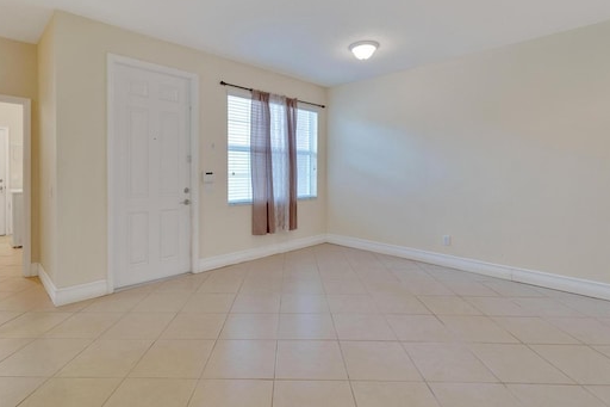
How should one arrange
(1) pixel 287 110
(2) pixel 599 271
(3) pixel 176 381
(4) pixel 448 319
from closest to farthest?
(3) pixel 176 381
(4) pixel 448 319
(2) pixel 599 271
(1) pixel 287 110

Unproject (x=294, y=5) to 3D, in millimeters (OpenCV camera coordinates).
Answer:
(-96, -1769, 2653)

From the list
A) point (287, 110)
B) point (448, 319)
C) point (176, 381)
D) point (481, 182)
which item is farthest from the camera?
point (287, 110)

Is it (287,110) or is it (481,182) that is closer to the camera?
(481,182)

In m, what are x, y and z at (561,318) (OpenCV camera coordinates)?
(2.19, 0.97, 2.84)

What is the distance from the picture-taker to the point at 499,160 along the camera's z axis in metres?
3.79

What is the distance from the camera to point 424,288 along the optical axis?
351 centimetres

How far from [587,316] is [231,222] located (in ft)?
12.4

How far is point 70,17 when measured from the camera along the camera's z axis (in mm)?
2731

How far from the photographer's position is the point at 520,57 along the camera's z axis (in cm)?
354

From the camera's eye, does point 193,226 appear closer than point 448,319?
No

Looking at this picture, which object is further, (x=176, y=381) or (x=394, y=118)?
(x=394, y=118)

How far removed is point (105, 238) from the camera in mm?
3086

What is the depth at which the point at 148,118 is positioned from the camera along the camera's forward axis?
3.33 meters

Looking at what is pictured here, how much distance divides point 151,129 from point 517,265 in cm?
446

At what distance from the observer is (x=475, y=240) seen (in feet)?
13.3

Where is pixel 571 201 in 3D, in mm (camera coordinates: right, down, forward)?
(2774, -43, 3386)

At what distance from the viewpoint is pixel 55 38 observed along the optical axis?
268cm

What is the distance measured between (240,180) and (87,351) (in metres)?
2.59

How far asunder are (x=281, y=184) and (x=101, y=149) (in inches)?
94.1

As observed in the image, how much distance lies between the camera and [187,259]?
3.82 metres

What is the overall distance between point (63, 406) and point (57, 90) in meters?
2.56

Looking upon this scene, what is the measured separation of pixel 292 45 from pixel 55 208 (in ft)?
9.77
